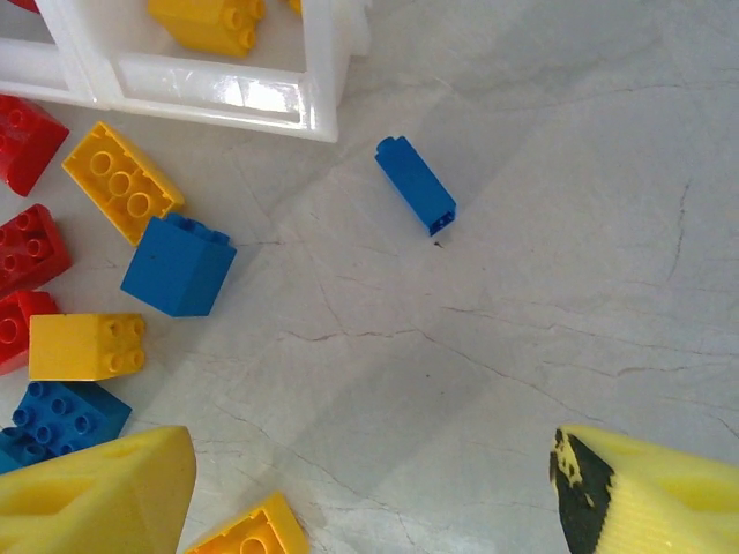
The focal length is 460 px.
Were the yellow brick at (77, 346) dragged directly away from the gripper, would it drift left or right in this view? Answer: Left
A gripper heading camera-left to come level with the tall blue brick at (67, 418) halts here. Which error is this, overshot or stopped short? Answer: Stopped short
